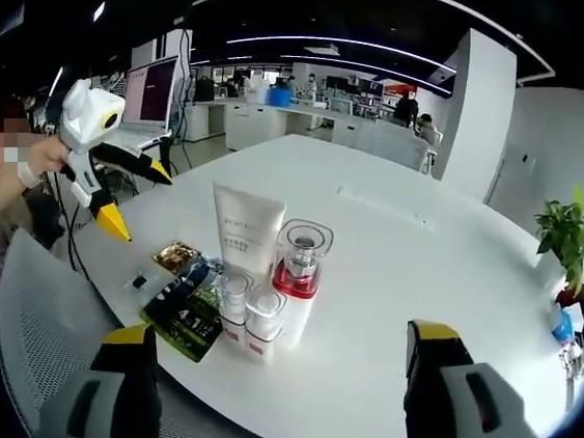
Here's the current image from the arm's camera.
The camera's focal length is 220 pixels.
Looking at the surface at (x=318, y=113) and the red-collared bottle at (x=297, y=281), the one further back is the surface at (x=318, y=113).
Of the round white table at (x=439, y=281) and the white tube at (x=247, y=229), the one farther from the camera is the round white table.
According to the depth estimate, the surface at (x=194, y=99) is 2.927 m from the camera.
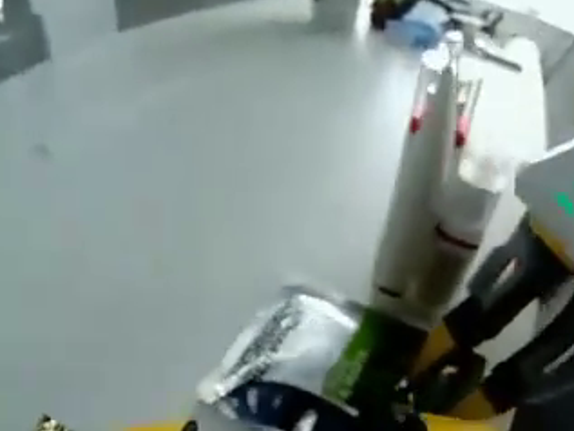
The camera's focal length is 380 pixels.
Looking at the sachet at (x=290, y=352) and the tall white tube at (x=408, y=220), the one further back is the sachet.
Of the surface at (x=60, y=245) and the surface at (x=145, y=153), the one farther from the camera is the surface at (x=145, y=153).
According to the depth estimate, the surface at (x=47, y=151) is 0.447 m from the camera.
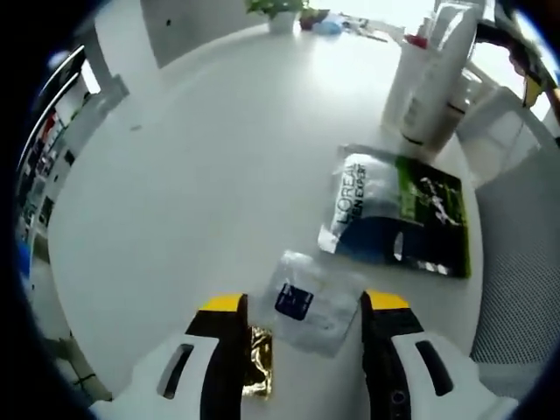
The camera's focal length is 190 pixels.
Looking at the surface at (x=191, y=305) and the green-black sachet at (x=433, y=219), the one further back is the green-black sachet at (x=433, y=219).
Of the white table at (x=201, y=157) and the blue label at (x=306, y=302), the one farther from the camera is the white table.
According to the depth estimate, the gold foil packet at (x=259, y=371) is 0.096 m from the camera.
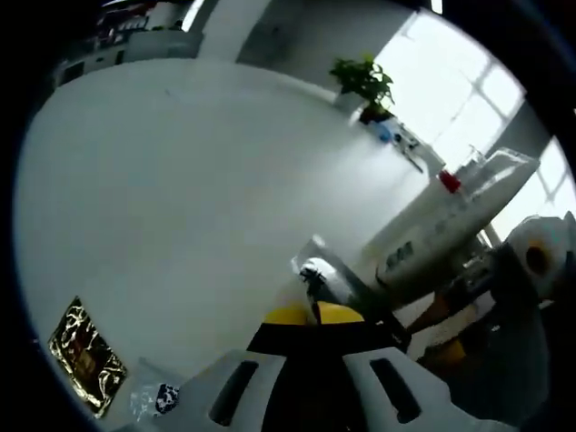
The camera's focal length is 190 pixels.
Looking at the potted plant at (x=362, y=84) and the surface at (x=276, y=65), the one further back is the surface at (x=276, y=65).
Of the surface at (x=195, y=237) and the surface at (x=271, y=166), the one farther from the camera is the surface at (x=271, y=166).
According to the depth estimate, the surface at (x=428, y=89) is 1.364 m from the camera.
